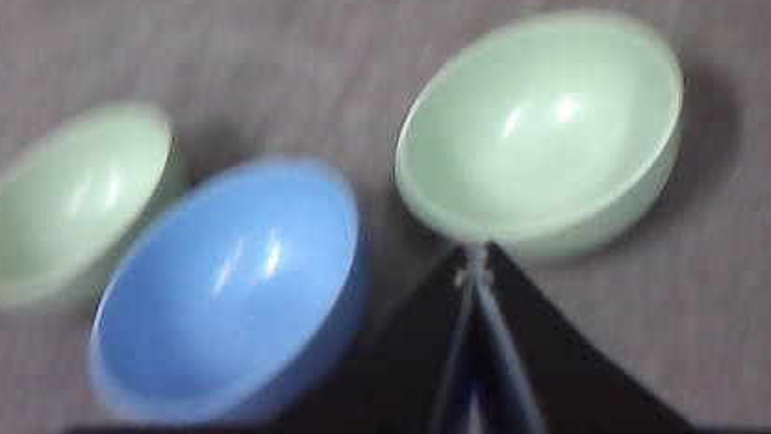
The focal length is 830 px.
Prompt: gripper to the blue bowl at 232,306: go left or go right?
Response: left

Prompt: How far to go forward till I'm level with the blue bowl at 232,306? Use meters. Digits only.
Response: 0.256

